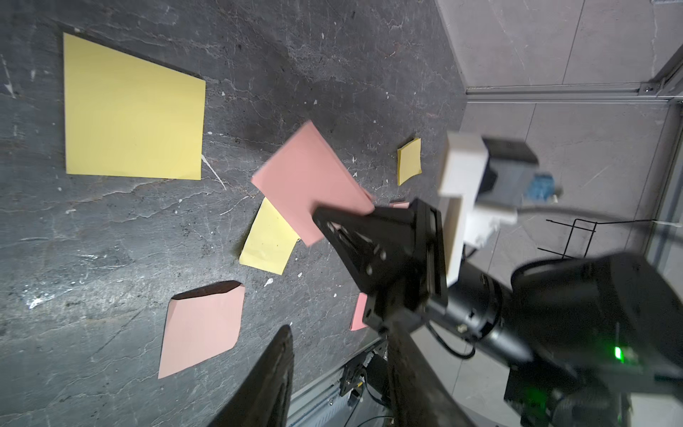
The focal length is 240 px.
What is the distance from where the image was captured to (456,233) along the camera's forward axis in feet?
0.494

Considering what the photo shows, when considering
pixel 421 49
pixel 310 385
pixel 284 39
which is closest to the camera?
pixel 284 39

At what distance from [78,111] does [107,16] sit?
0.191ft

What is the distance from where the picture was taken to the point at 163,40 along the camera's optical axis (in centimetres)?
17.0

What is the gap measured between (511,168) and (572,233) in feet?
2.381

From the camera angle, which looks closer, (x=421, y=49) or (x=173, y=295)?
(x=173, y=295)

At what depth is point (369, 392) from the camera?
58.3 centimetres

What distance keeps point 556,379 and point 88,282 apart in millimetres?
336

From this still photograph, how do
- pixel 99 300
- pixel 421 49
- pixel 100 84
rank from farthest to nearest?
pixel 421 49 → pixel 99 300 → pixel 100 84

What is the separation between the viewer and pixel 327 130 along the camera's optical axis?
0.314 m

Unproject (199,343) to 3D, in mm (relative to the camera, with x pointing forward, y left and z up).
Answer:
(241, 143, -132)

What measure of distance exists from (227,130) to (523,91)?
2.731 ft

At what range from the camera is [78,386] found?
177 millimetres

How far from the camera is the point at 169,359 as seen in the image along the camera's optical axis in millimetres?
223

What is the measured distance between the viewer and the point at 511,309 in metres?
0.173

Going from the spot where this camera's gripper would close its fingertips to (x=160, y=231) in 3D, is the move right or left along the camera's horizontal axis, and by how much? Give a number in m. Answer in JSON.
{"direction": "left", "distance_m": 0.147}

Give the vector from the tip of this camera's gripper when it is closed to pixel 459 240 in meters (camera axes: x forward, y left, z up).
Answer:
(0.055, -0.075, 0.029)

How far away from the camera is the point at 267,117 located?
0.245 m

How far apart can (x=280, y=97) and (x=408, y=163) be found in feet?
1.069

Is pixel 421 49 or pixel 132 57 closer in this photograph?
pixel 132 57

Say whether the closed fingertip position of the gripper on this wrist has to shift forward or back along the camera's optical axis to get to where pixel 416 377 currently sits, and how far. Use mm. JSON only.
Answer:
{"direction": "back", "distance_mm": 37}

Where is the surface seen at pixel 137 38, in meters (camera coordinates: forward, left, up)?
(0.160, 0.137, 0.104)

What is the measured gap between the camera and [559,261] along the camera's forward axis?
0.157 metres

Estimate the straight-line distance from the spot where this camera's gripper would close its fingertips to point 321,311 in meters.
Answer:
0.325

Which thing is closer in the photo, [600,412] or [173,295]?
[600,412]

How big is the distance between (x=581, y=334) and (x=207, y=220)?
0.285 meters

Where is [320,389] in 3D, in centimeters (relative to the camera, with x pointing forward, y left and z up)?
(45.4, 3.8, -33.0)
